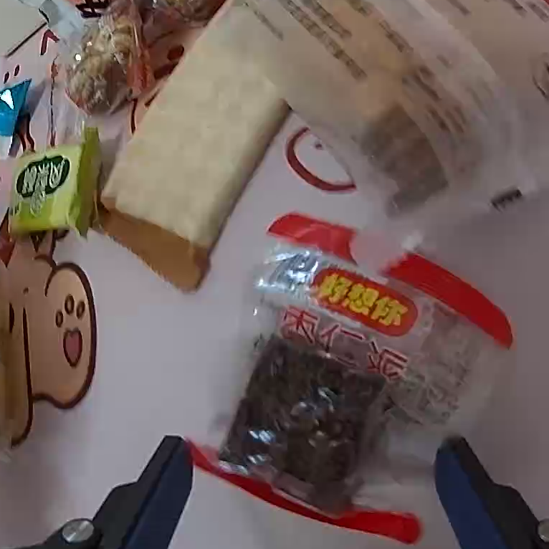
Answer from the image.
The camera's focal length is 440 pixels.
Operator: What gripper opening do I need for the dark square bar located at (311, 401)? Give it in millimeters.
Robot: 37 mm
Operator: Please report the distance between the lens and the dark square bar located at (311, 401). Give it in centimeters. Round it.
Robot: 11 cm
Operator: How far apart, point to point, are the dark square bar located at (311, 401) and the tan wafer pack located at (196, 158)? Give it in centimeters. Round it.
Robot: 9 cm
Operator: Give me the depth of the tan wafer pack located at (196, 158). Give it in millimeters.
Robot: 140 mm
